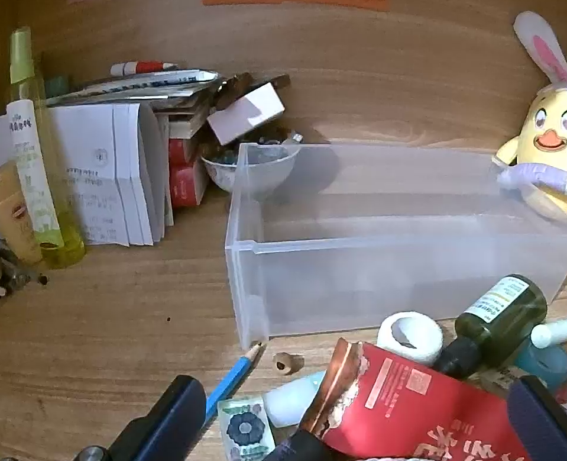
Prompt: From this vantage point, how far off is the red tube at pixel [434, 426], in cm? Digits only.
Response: 14.0

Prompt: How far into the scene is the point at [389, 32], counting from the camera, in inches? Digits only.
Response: 14.7

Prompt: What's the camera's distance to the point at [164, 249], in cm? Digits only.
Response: 32.3

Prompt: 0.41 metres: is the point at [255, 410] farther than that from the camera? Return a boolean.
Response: False

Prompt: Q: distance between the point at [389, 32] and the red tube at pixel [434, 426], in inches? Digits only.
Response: 15.9

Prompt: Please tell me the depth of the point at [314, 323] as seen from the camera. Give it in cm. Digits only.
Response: 22.5

